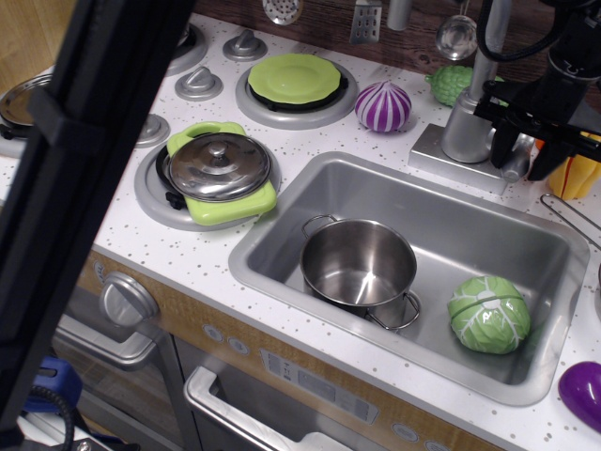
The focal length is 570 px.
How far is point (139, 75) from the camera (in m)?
0.150
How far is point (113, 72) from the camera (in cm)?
14.4
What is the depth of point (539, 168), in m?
0.460
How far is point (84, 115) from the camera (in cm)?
14.6
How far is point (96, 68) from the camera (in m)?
0.141
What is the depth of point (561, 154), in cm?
43.0
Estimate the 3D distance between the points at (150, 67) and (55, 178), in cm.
3.9
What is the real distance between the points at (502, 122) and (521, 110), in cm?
1.6
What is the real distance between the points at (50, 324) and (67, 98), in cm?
7.2
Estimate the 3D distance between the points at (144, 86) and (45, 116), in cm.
2.9
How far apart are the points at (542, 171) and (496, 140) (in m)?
0.044
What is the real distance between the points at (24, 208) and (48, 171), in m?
0.015
